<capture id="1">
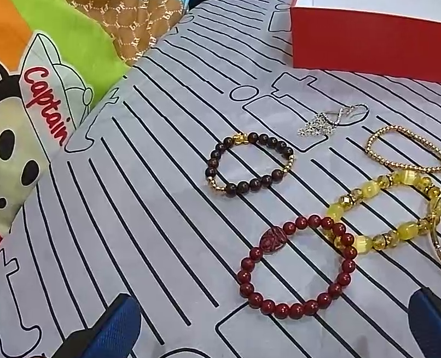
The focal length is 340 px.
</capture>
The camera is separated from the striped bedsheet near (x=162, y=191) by 241 millimetres.
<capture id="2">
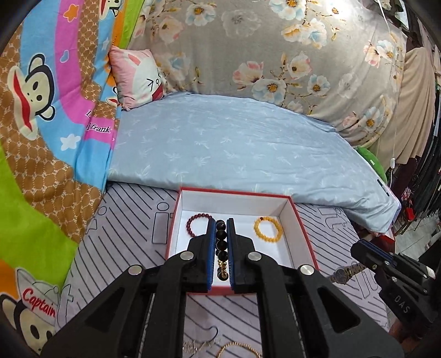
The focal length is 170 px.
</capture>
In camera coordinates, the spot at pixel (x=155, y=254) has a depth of 263 millimetres.
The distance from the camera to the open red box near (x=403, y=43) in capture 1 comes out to 254 millimetres.
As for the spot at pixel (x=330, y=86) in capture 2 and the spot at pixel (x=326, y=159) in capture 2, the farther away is the spot at pixel (x=330, y=86) in capture 2.
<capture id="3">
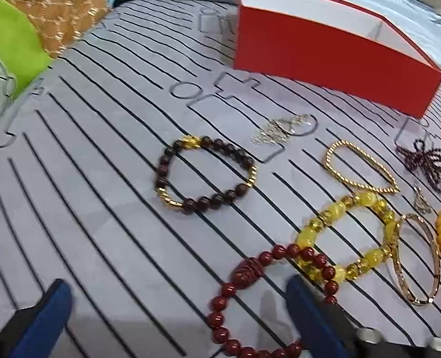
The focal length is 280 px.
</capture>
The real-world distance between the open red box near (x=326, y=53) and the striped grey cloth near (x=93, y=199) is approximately 232 millimetres.
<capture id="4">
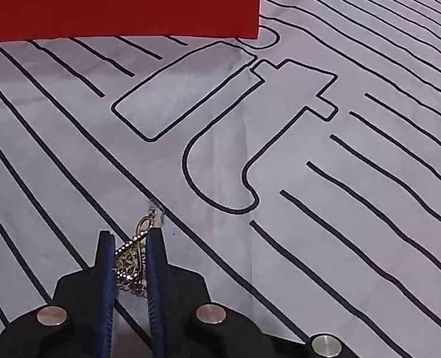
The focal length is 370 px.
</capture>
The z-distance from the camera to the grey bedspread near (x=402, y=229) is 140 millimetres.
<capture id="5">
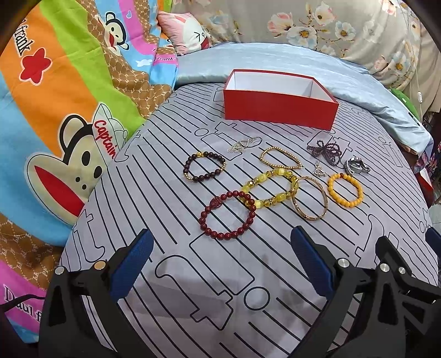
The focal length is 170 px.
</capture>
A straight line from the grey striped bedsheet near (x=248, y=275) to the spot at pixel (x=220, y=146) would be 202 millimetres long.
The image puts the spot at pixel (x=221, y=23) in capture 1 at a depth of 425 millimetres.
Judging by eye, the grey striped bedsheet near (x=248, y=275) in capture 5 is 152 millimetres from the camera.
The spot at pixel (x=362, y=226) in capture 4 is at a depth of 141 millimetres.
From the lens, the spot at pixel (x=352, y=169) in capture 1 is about 221 millimetres away.
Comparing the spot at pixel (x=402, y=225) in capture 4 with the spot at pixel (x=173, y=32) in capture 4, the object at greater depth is the spot at pixel (x=173, y=32) in capture 4.
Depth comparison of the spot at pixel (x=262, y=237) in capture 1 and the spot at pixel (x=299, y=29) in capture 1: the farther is the spot at pixel (x=299, y=29) in capture 1.
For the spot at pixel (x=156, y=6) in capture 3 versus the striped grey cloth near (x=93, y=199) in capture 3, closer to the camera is the striped grey cloth near (x=93, y=199) in capture 3.
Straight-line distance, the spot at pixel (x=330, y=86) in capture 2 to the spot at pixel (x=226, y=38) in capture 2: 744 millimetres.
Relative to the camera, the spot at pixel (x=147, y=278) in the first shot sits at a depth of 197 millimetres.
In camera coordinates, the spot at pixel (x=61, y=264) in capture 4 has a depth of 129 millimetres.
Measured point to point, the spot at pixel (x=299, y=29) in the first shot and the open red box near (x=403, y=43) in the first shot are 97 millimetres apart.
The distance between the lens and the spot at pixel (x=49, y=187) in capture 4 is 146 millimetres.
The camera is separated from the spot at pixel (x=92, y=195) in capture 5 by 228 millimetres.
